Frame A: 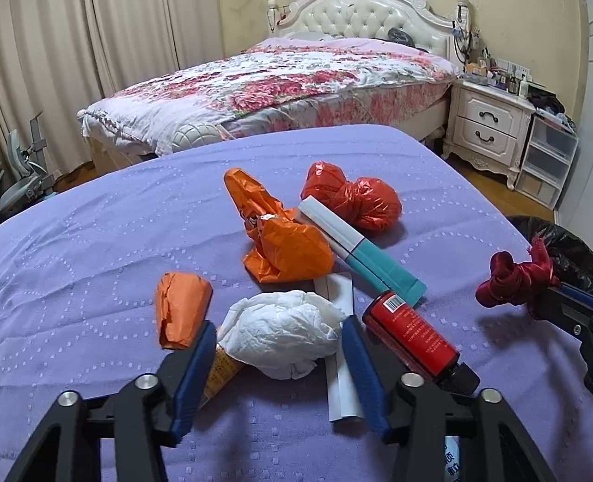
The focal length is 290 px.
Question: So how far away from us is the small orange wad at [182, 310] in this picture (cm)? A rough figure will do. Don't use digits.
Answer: Fifteen centimetres.

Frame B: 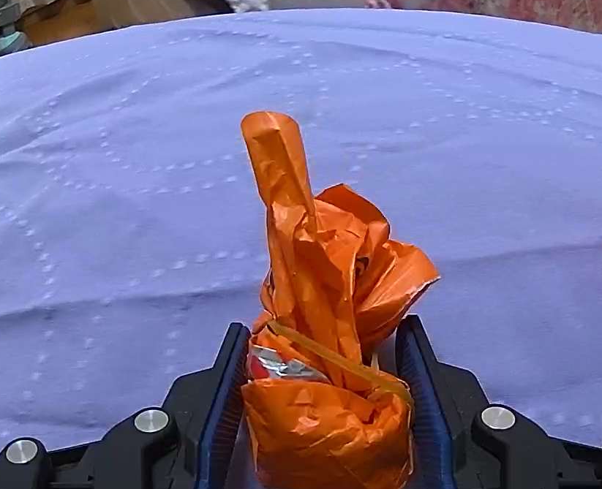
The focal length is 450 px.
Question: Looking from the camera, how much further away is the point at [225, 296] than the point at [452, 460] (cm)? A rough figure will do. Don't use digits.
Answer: Eight centimetres.

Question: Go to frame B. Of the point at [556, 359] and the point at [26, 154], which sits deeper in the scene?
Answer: The point at [26, 154].

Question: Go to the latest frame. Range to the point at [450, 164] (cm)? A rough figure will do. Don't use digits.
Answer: Eighteen centimetres.

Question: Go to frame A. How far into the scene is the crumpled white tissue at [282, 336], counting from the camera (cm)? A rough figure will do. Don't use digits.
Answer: Eleven centimetres.

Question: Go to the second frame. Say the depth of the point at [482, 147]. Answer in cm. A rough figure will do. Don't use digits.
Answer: Eighteen centimetres.

